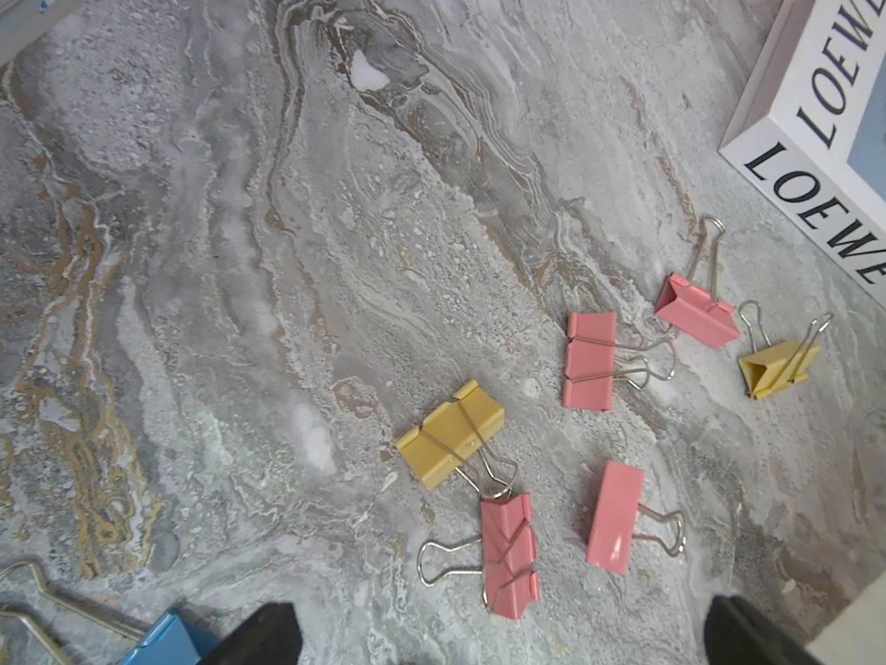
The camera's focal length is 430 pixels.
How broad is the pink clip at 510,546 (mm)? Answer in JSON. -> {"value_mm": 27}
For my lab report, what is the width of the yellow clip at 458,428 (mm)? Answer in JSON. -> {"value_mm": 28}
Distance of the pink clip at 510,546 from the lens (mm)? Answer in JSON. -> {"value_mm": 202}
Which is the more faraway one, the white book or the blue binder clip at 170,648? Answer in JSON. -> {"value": "white book"}
